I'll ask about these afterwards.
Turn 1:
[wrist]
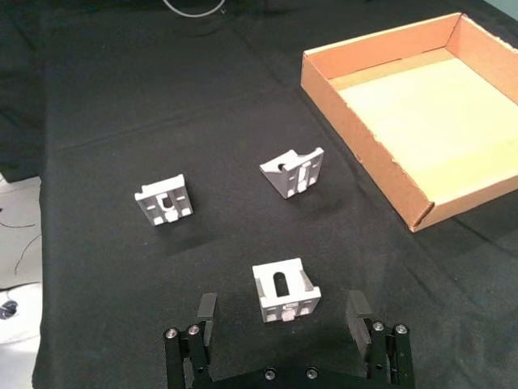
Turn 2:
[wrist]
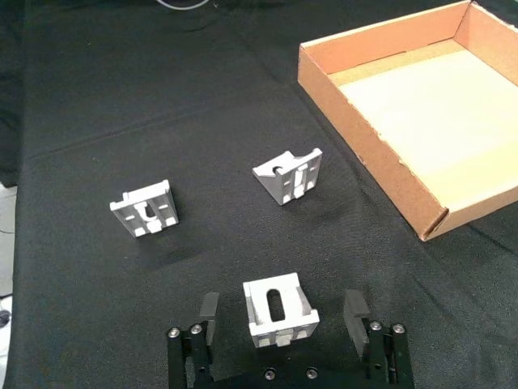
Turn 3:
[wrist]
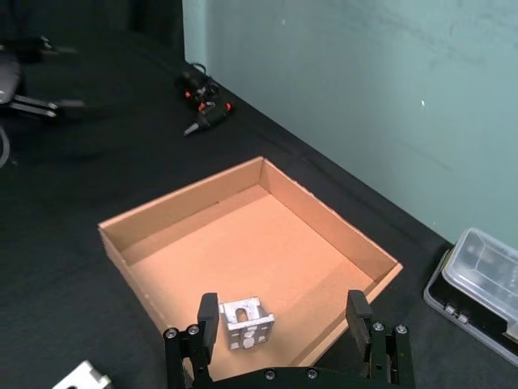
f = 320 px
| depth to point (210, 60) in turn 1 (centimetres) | 38 |
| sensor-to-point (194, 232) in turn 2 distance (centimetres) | 23 |
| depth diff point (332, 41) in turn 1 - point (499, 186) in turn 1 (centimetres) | 16 |
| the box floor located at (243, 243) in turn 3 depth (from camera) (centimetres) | 34 |
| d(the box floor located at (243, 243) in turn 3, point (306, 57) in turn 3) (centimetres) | 60 |
